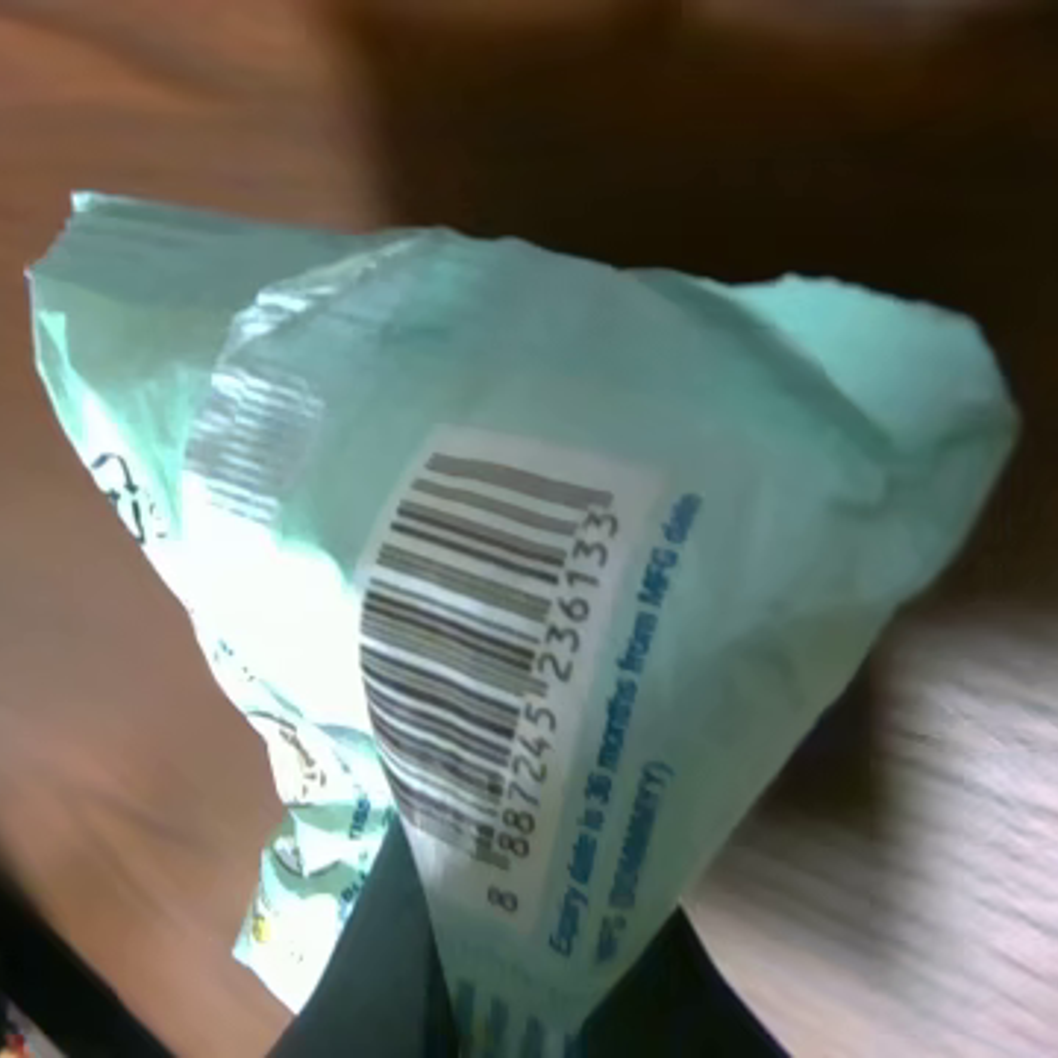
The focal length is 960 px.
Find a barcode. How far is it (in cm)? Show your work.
Position in the image: (465, 592)
Edges: (420, 829), (508, 466)
Apparent span = sqrt((508 - 420)**2 + (829 - 466)**2) = 374 px
Actual span ~ 2.6 cm
Depth = focal length * actual span / apparent span = 960 * 2.6 / 374 = 6.7 cm
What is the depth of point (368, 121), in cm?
10.2
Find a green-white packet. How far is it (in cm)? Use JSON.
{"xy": [542, 495], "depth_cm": 6.5}
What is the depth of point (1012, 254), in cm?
7.0
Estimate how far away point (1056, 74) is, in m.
0.06
